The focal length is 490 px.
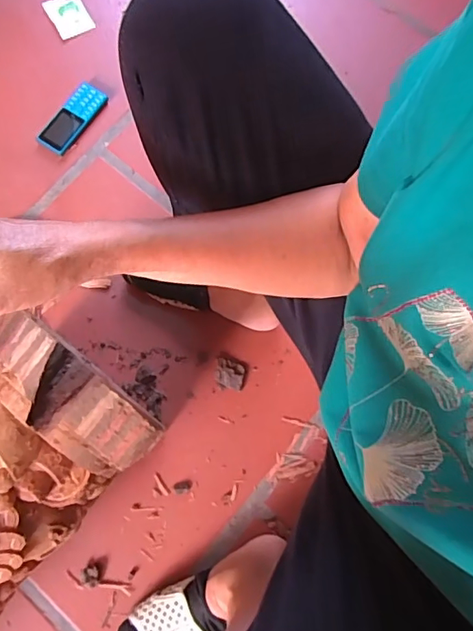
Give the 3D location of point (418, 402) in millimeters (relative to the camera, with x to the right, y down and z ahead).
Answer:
(111, 55, 325)

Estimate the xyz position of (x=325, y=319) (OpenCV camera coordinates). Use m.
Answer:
(0.077, 0.003, 0.456)

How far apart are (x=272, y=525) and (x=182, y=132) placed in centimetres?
51.4

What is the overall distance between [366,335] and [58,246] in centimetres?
22.4

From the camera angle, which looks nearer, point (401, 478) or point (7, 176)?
point (401, 478)

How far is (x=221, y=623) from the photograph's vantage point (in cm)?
55.8

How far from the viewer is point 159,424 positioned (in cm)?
66.4

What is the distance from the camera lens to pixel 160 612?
58.0 cm

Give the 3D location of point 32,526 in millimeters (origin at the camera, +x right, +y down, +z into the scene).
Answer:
(-183, 188, 419)

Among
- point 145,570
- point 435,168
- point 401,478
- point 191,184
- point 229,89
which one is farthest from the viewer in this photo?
point 145,570

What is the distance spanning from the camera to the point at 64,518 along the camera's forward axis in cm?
44.8

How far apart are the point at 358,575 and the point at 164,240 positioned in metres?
0.312

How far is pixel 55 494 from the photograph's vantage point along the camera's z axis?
0.415 m

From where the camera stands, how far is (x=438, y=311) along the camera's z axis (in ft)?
0.907

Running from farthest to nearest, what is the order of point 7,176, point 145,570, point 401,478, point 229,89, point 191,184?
point 7,176 → point 145,570 → point 191,184 → point 229,89 → point 401,478

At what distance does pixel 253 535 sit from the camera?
2.117 feet

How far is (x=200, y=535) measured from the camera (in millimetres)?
640

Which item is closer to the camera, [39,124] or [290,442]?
[290,442]

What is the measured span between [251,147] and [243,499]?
470 millimetres

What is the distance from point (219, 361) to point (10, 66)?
59.9 cm

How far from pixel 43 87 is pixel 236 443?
0.647 meters

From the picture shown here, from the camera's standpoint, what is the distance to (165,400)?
0.673 metres

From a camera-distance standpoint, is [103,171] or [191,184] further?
[103,171]
